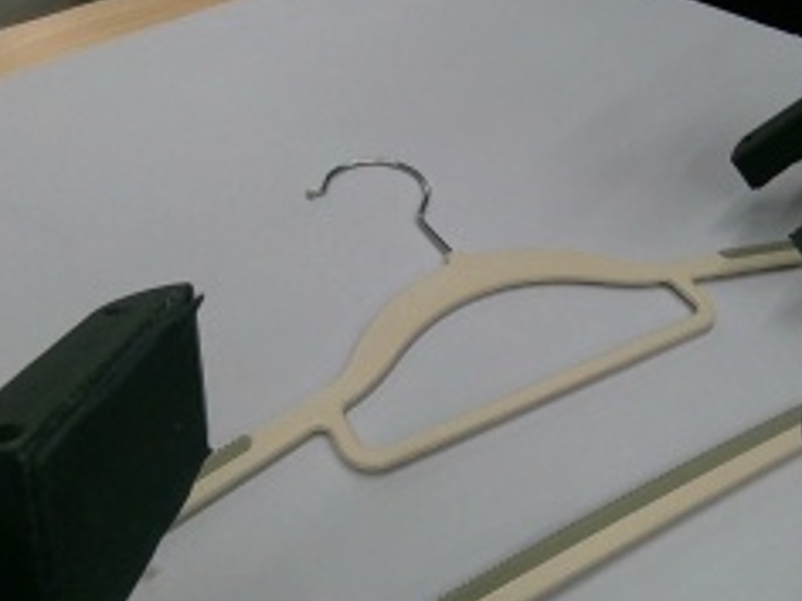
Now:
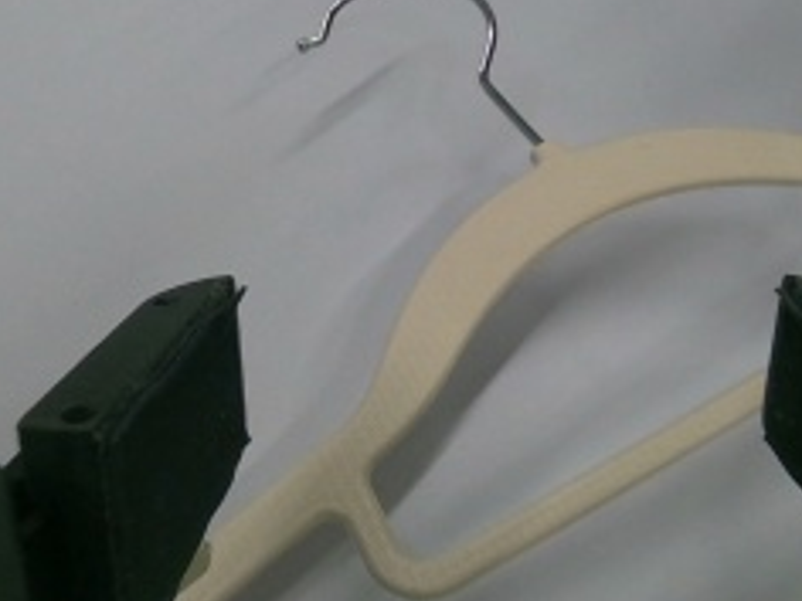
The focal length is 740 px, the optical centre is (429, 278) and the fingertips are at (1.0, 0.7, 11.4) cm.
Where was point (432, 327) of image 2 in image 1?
[380, 343]
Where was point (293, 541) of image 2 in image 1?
[295, 442]
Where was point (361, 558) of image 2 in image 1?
[336, 452]
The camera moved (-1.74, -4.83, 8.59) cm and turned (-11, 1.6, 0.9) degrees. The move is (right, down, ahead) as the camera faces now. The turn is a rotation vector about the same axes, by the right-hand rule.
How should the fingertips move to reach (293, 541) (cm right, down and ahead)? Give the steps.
Match in image 1: (295, 442)
Lens distortion: small
Without the rotation = (295, 442) rotated by (11, -1.6, -0.9) degrees = (278, 300)
Parallax in y = 300 - 541 = -241 px
Pixels from centre = 300 - 278 = 22 px
Depth = (focal length · move down - pixels from centre · move ahead) / parallax = (740 · (-4.83) - 22 · 8.59) / (-241) = (-3574.2 - 188.98) / (-241) = -3763.18 / (-241) = 15.6 cm
Right of the camera = (x - centre x) · depth / focal length = (293 - 429) · 15.6 / 740 = -2.9 cm
Down from the camera = (y - centre y) · depth / focal length = (541 - 278) · 15.6 / 740 = 5.5 cm
From the fingertips = (right, down, depth) - fingertips = (-2.9, 5.5, 15.6) - (1.0, 0.7, 11.4) = (-3.9, 4.8, 4.2) cm
Between the fingers? no
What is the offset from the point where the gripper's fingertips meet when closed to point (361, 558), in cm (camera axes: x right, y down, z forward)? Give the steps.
Match in image 1: (336, 452)
Lens distortion: small
Without the rotation = (336, 452) rotated by (11, -1.6, -0.9) degrees = (319, 309)
Parallax in y = 309 - 558 = -249 px
Pixels from centre = 309 - 278 = 31 px
Depth = (focal length · move down - pixels from centre · move ahead) / parallax = (740 · (-4.83) - 31 · 8.59) / (-249) = (-3574.2 - 266.29) / (-249) = -3840.49 / (-249) = 15.4 cm
Right of the camera = (x - centre x) · depth / focal length = (361 - 429) · 15.4 / 740 = -1.4 cm
Down from the camera = (y - centre y) · depth / focal length = (558 - 278) · 15.4 / 740 = 5.8 cm
From the fingertips = (right, down, depth) - fingertips = (-1.4, 5.8, 15.4) - (1.0, 0.7, 11.4) = (-2.4, 5.1, 4.0) cm
Between the fingers? no
